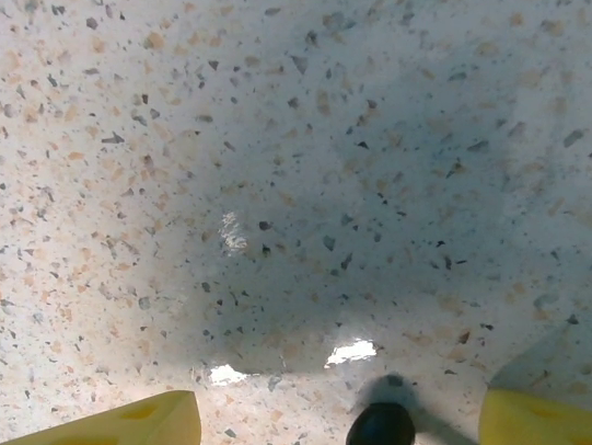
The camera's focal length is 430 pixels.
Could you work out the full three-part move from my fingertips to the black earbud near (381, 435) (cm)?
0.9 centimeters to the right, 0.4 centimeters down and 0.2 centimeters back, gripper frame.
